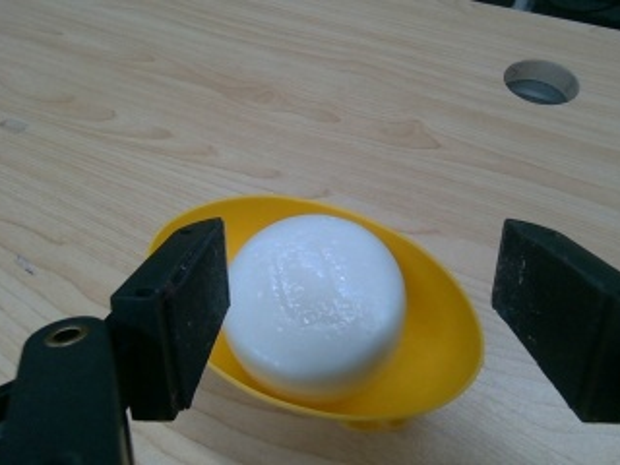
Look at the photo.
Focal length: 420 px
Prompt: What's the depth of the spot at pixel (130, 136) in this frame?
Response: 28.5cm

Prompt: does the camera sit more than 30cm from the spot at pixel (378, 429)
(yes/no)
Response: No

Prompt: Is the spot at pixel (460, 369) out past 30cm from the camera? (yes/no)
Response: No

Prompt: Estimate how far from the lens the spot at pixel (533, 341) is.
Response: 8.6cm

